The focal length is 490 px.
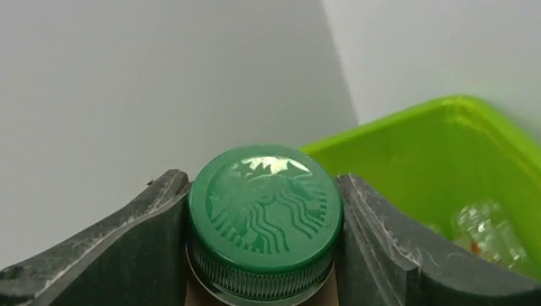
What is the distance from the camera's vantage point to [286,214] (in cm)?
11.6

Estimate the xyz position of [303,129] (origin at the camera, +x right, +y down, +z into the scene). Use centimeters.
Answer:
(5.0, -3.7, 73.9)

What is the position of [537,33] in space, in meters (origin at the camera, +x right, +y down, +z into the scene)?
(0.234, -0.105, 0.417)

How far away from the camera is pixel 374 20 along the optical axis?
607 millimetres

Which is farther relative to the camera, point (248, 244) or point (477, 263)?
point (248, 244)

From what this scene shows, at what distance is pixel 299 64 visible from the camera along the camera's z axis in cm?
69.6

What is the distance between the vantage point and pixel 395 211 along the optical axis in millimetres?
108

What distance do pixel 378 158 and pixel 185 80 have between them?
26.3 centimetres

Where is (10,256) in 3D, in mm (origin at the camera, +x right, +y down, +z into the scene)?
(-316, 125, 600)

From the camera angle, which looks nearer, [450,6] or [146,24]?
[450,6]

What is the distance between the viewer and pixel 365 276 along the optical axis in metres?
0.096

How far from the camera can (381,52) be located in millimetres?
629

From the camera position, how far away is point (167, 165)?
65.5 cm

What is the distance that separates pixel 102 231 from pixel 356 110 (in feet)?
2.308

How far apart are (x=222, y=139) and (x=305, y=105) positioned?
13.7 cm

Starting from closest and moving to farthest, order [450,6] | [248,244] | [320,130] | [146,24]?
[248,244] < [450,6] < [146,24] < [320,130]

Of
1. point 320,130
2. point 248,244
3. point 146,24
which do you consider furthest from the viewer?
point 320,130

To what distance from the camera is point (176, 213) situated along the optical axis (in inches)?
4.51

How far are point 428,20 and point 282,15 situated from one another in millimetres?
210

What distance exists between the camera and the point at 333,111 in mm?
752

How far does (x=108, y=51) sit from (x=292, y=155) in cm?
49.1

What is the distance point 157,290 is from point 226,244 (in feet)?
0.060

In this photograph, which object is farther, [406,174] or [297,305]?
[406,174]
